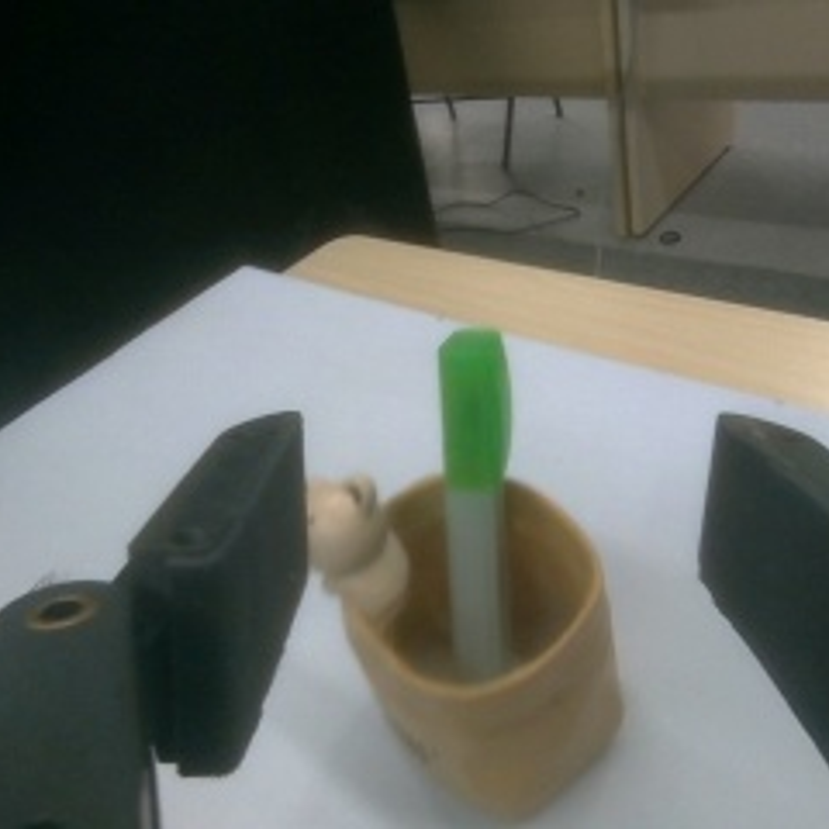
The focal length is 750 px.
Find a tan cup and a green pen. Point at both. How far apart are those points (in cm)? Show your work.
Tan cup: pixel (512, 734), depth ≈ 19.2 cm
Green pen: pixel (471, 354), depth ≈ 19.2 cm
Offset in the image plane ≈ 9.8 cm
Depth offset = 19.2 - 19.2 = 0.0 cm
Distance = sqrt(offset in the image plane^2 + depth offset^2) = sqrt(9.8^2 + 0.0^2) = 9.8 cm
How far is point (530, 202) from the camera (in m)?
1.923
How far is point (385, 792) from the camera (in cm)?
24.1
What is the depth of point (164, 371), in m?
0.469
